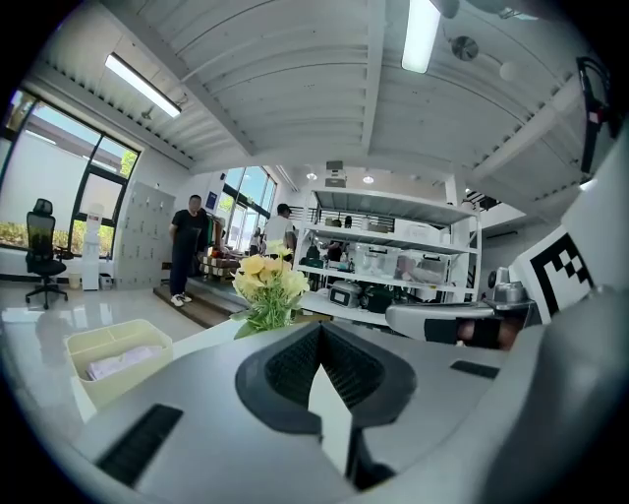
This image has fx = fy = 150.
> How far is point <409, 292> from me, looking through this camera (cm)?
Around 417.9 centimetres.
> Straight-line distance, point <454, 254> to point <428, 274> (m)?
Roughly 0.898 metres in a straight line.
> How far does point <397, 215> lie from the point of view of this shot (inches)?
Approximately 69.8 inches.
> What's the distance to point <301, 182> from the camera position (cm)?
It's roughly 748.8 centimetres from the lens.
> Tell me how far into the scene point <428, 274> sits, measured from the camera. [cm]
Roughly 113.1 centimetres from the viewpoint.
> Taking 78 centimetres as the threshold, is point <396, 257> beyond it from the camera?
Yes.
